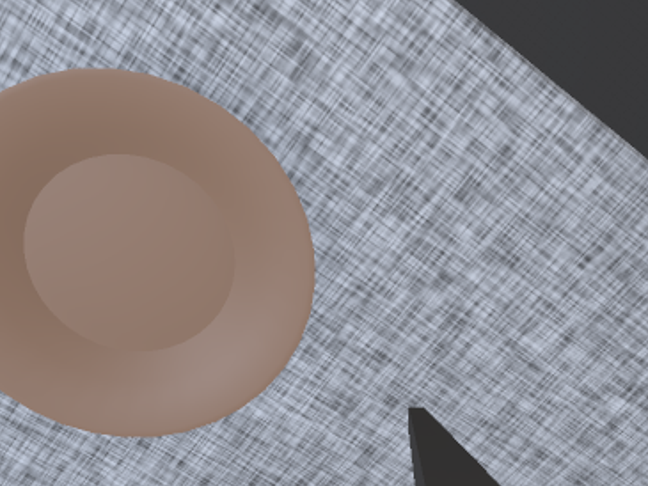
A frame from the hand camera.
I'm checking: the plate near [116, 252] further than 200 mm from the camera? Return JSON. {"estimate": true}
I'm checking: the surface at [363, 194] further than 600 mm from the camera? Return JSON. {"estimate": false}
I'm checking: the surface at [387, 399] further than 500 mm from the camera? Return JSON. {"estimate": false}
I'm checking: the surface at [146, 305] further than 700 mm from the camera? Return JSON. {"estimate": false}
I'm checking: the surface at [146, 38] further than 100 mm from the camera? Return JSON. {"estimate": true}
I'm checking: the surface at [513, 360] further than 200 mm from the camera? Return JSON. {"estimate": true}
